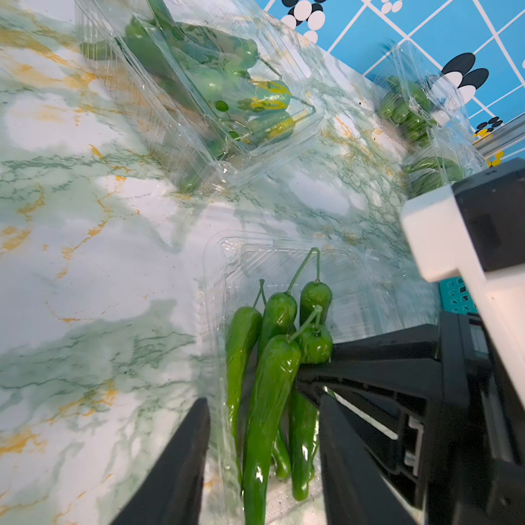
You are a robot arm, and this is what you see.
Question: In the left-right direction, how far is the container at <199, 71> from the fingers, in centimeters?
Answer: left: 4.0 cm

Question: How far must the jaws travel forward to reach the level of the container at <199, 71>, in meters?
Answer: 0.163 m

